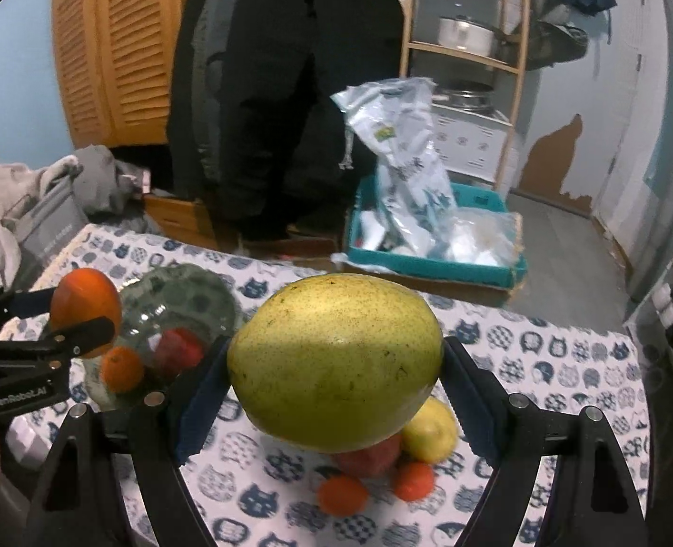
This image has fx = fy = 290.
The lemon seen at (432, 428) and the big yellow-green mango seen at (334, 364) differ in depth, and the closer of them is the big yellow-green mango.
The camera sees point (379, 416) at a depth of 0.088 m.
Measured point to point, the lemon seen at (432, 428) and point (123, 114) are 1.065 m apart.
Along the camera's viewing axis, the red fruit seen at (177, 347) is 0.291 m out.
